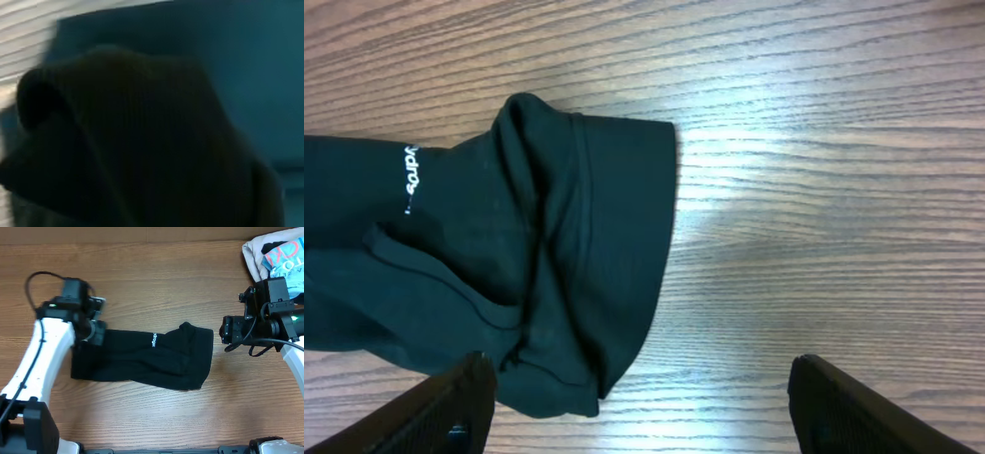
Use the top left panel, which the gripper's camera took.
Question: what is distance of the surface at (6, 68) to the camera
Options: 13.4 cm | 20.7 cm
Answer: 20.7 cm

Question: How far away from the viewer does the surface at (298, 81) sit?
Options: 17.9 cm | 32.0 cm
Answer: 17.9 cm

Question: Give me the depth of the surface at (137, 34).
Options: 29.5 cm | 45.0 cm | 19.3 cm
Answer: 19.3 cm

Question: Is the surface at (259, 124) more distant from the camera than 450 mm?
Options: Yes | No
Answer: No

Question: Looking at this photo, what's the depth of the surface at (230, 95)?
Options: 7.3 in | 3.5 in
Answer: 7.3 in

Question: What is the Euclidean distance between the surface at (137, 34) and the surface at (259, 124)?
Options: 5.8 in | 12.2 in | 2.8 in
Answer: 2.8 in

